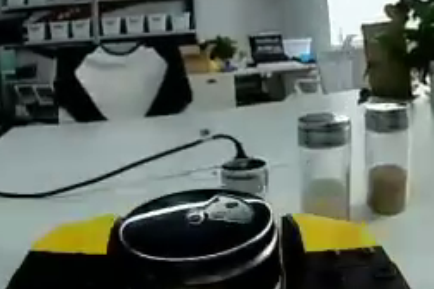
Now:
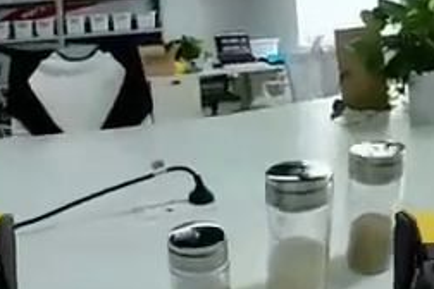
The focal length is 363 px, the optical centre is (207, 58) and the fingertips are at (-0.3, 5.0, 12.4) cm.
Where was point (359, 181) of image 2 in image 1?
[374, 131]
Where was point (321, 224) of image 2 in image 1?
[343, 165]
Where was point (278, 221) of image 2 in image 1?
[307, 161]
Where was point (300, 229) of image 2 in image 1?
[326, 169]
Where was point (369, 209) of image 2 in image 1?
[383, 160]
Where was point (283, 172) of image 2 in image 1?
[311, 119]
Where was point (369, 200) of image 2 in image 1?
[384, 148]
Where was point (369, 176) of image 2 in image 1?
[382, 124]
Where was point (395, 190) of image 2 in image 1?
[405, 141]
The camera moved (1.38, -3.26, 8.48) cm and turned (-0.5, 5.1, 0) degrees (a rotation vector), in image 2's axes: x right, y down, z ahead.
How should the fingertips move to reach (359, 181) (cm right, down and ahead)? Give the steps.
Match in image 1: (374, 131)
Lens distortion: too large to triangulate
Depth by eye ~ 28.2 cm
Right of the camera ~ 13.1 cm
Down from the camera ~ 10.7 cm
Offset = (right, down, depth) - fingertips = (13.1, 10.7, 28.2) - (-0.3, 5.0, 12.4) = (13.4, 5.7, 15.8) cm
Between the fingers? no
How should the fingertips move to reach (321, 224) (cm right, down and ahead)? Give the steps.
Match in image 1: (343, 165)
Lens distortion: too large to triangulate
Depth by eye ~ 25.0 cm
Right of the camera ~ 8.8 cm
Down from the camera ~ 12.9 cm
Offset = (right, down, depth) - fingertips = (8.8, 12.9, 25.0) - (-0.3, 5.0, 12.4) = (9.1, 7.9, 12.6) cm
Between the fingers? no
